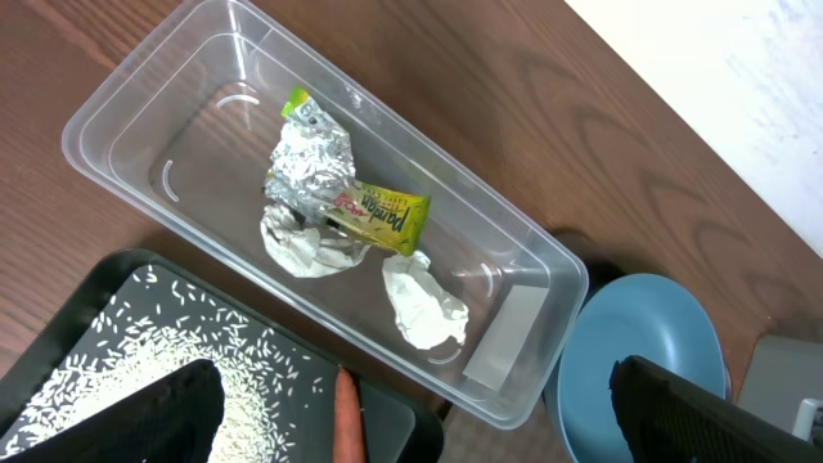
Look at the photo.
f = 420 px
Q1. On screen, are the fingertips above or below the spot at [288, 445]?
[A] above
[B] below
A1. A

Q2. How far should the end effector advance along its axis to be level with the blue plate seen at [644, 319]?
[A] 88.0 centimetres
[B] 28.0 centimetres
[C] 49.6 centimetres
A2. B

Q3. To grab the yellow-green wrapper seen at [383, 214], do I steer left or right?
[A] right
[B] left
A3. B

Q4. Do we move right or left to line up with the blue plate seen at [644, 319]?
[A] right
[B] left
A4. A

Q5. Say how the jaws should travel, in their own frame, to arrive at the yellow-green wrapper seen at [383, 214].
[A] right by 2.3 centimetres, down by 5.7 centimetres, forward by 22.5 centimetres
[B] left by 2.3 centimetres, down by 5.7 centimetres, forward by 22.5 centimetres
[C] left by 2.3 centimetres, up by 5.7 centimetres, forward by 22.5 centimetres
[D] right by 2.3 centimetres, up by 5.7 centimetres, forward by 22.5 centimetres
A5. B

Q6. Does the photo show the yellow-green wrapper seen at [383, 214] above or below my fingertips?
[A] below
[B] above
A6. B

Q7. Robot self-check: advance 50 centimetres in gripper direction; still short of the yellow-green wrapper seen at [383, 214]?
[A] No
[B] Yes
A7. A

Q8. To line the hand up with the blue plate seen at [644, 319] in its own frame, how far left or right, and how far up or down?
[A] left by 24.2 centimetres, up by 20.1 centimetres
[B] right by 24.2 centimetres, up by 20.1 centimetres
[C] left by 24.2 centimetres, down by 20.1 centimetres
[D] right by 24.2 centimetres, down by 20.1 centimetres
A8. D

